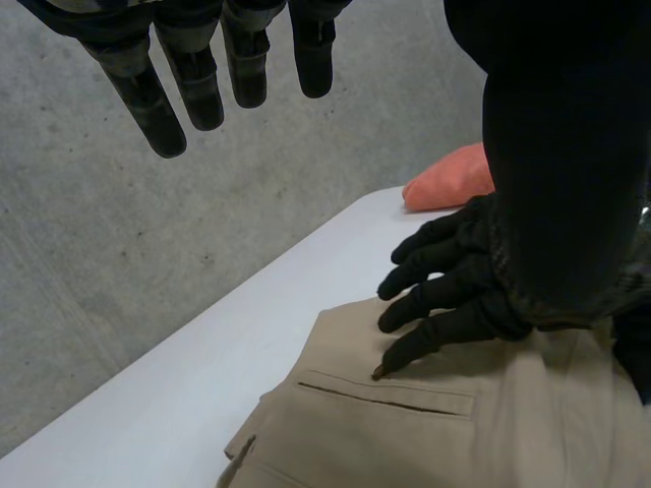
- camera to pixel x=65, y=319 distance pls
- Roughly 56 centimetres.
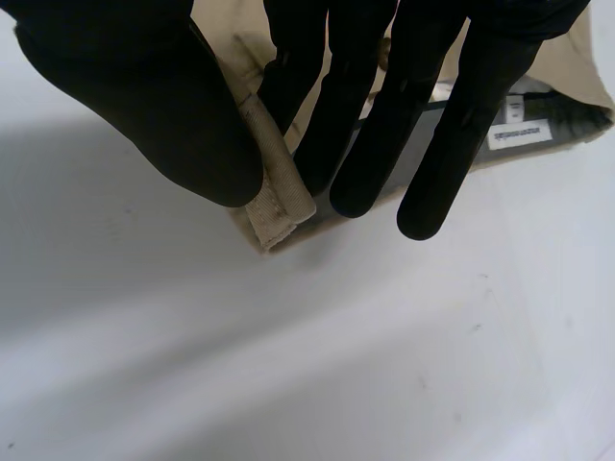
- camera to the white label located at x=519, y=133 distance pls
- Roughly 28 centimetres.
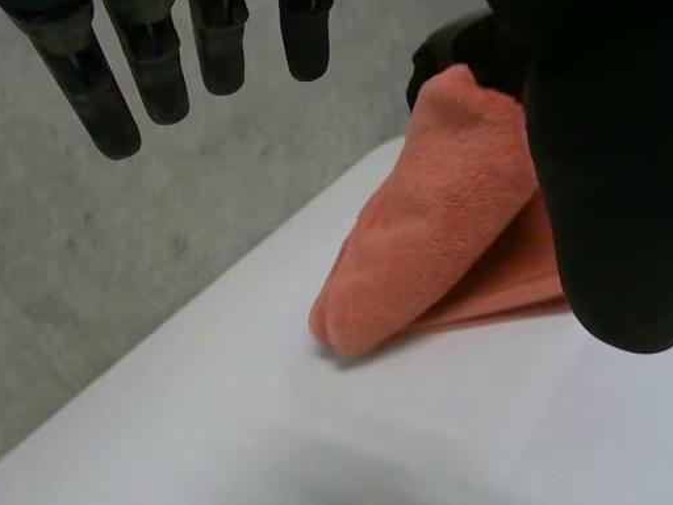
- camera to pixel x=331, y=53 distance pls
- Roughly 90 centimetres.
